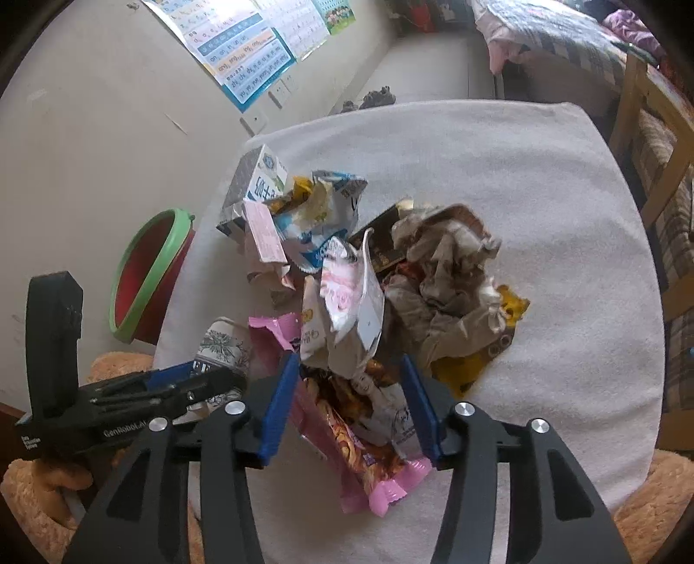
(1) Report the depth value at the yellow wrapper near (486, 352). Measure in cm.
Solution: about 12.8 centimetres
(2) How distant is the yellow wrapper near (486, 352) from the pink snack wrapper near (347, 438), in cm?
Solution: about 8.6 centimetres
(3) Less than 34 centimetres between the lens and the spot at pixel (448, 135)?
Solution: yes
